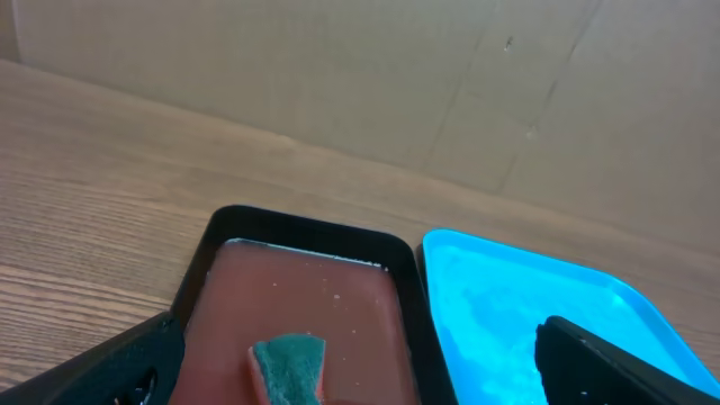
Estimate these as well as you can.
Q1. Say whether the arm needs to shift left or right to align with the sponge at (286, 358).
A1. Left.

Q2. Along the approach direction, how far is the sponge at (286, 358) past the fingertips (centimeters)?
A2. 9.8 cm.

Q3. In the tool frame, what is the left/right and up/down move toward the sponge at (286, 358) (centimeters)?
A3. Left by 4.9 cm; down by 12.3 cm.

